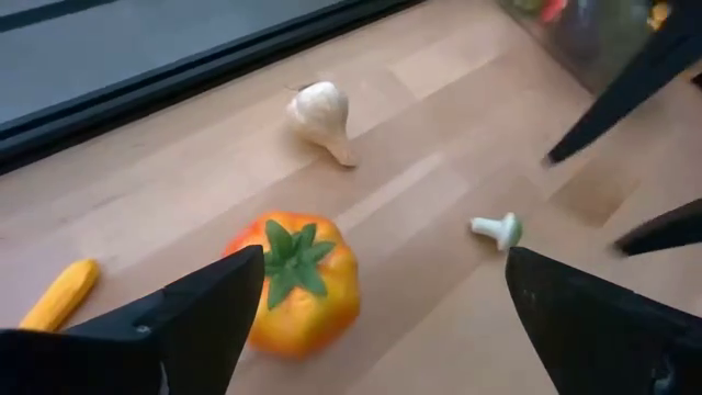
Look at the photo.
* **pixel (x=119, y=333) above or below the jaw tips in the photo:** below
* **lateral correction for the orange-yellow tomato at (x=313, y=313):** left
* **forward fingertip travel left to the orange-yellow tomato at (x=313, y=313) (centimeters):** 5
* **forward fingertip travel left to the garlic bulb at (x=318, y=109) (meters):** 0.16
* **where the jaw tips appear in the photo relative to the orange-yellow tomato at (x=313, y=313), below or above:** above
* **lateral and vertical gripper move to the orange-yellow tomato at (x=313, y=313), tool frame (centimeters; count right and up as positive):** (-3, -5)
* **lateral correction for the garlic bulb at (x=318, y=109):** left
